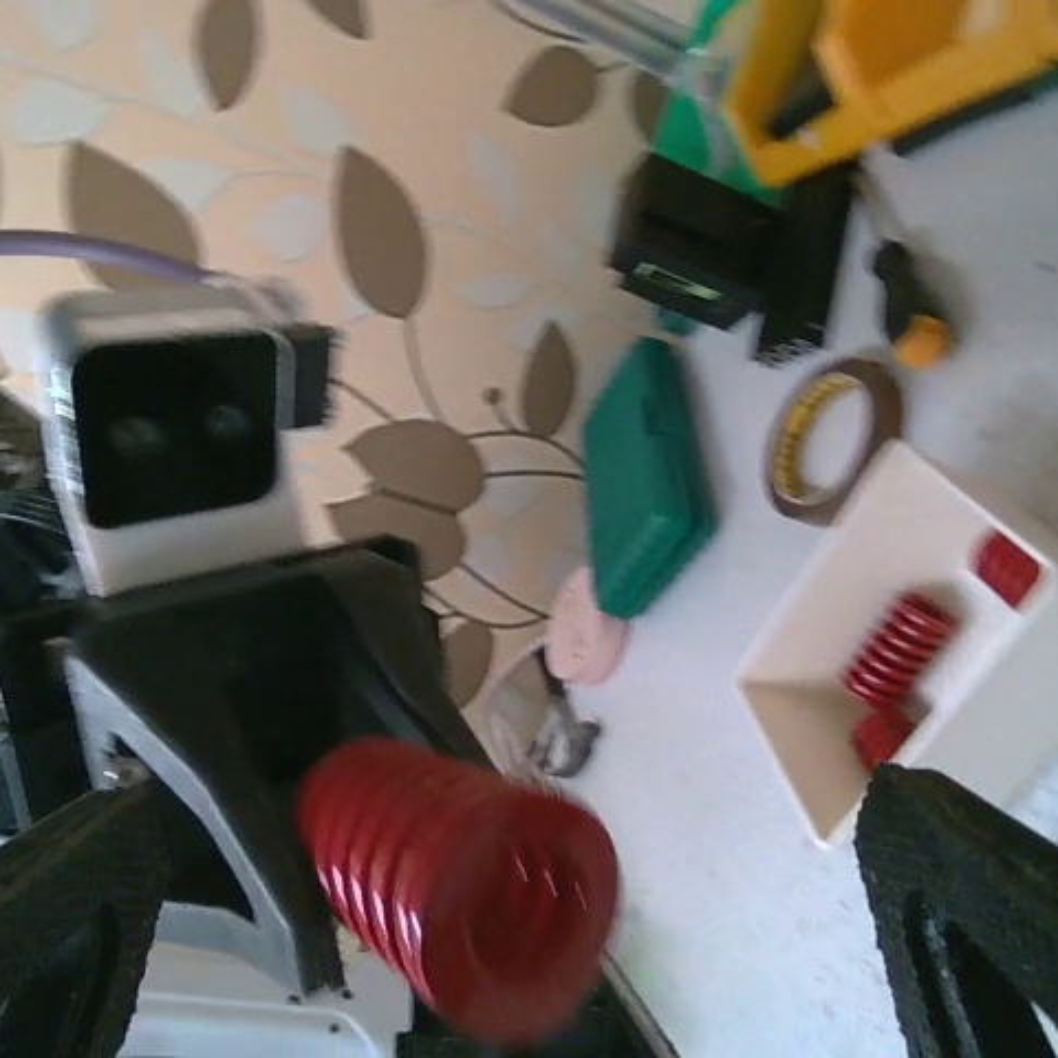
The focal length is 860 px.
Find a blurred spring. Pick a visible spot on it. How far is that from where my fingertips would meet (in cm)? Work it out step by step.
Where the fingertips would meet: pixel (493, 821), depth: about 9.6 cm
Blurred spring: pixel (459, 880), depth: about 9.1 cm
Ahead = object depth - fingertip depth = 9.1 - 9.6 = -0.5 cm
Right of the fingertips: about -0.4 cm
Down from the fingertips: about 0.5 cm
Distance = sqrt(ahead^2 + right^2 + down^2) = sqrt((-0.5)^2 + (-0.4)^2 + 0.5^2) = 0.8 cm
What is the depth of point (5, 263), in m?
0.693
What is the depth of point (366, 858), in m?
0.098
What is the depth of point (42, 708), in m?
0.155
